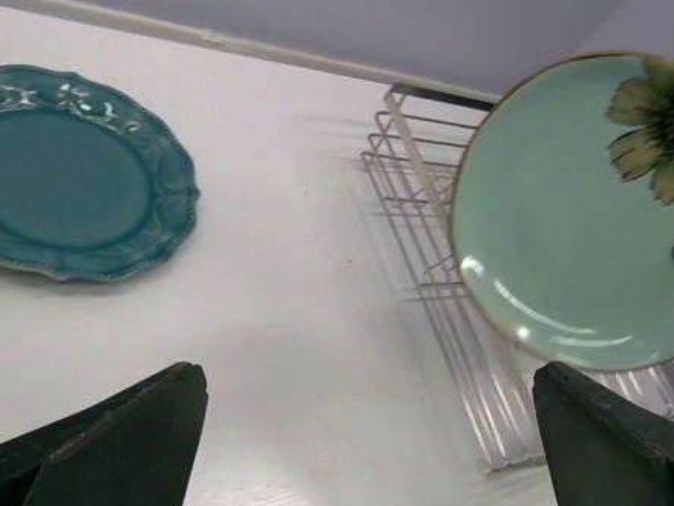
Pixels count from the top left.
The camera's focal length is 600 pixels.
(1) Estimate the distance between the camera and pixel 299,108.
Solution: 70.5 cm.
(2) Estimate the camera's range to pixel 624,66.
Solution: 35.8 cm.
(3) What's the additional depth of pixel 273,212 compared with pixel 147,236?
Solution: 9.8 cm.
(4) Pixel 224,419 further away than pixel 323,316? Write 1 for yes and 0 for no.
Solution: 0
(5) Less than 120 cm from the camera: is that where pixel 95,192 is? Write 1 for yes and 0 for no.
Solution: 1
(6) How much distance lies between pixel 224,419 and pixel 299,108, point to point?
Solution: 39.0 cm.
